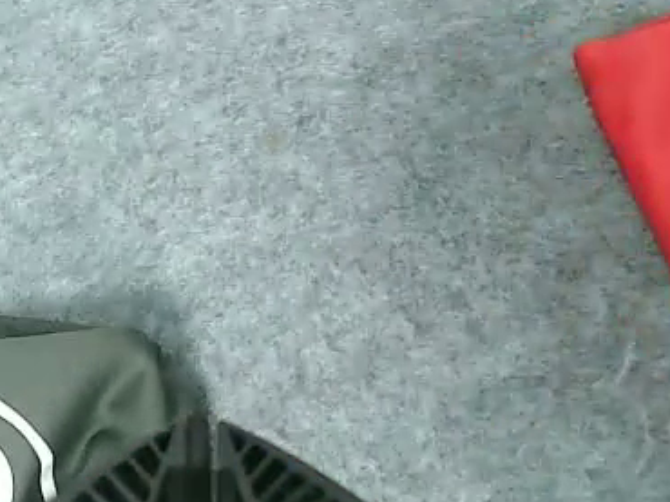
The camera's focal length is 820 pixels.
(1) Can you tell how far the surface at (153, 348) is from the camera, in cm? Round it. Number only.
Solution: 30
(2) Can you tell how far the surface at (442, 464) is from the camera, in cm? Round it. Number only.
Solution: 29
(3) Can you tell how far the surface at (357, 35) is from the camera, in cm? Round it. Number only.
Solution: 32
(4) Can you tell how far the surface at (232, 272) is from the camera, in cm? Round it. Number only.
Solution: 31
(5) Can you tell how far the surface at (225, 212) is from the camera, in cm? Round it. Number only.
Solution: 32
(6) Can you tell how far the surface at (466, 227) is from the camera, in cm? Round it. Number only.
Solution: 30
